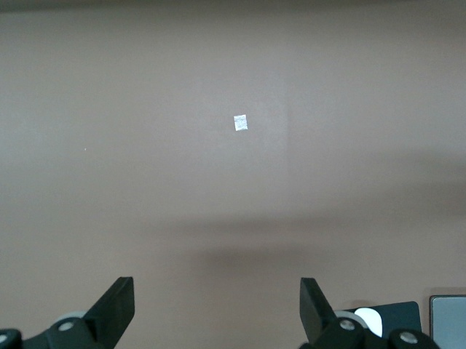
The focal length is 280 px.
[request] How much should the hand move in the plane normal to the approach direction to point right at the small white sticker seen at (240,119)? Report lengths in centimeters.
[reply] It's 2.0 centimeters to the right and 14.2 centimeters up.
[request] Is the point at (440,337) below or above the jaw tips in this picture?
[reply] The point at (440,337) appears below the jaw tips in the picture.
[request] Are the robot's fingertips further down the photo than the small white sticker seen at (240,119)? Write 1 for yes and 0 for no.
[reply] 1.
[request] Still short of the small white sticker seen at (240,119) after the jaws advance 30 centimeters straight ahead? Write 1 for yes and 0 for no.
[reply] 1
